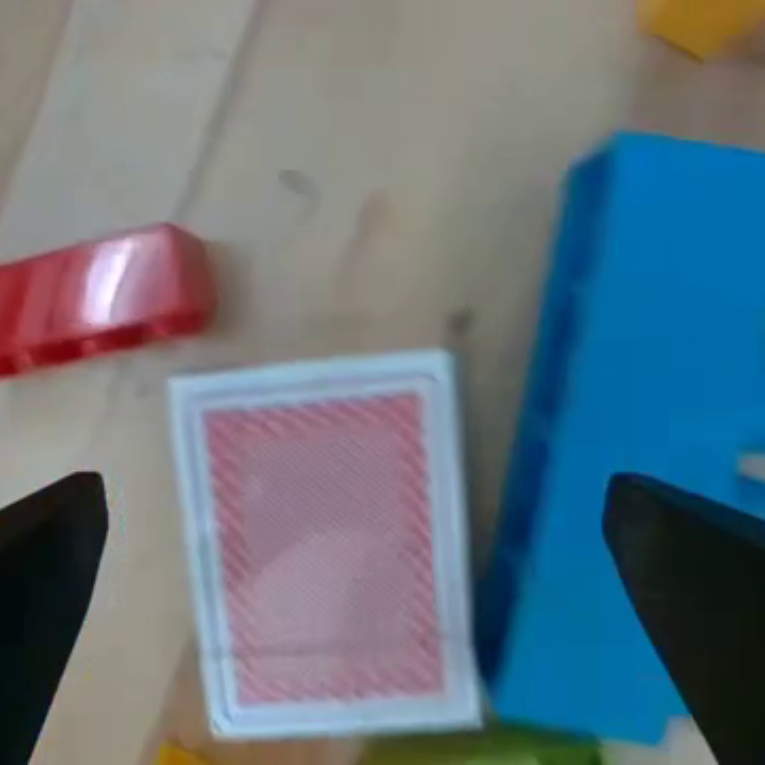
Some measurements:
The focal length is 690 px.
Would moving the glossy red block @ [58, 304] leftward in the camera view bring it horizontally closer to the studded blue block @ [670, 404]?
A: no
B: yes
A
After the red-and-white playing card @ [324, 538] and the glossy red block @ [58, 304] trade places, the glossy red block @ [58, 304] ends up on which side of where it started in the image, left or right?
A: right
B: left
A
To start with the rightmost of the two items in the image, which should the arm pick up, the red-and-white playing card @ [324, 538] or the studded blue block @ [670, 404]?
A: the red-and-white playing card
B: the studded blue block
B
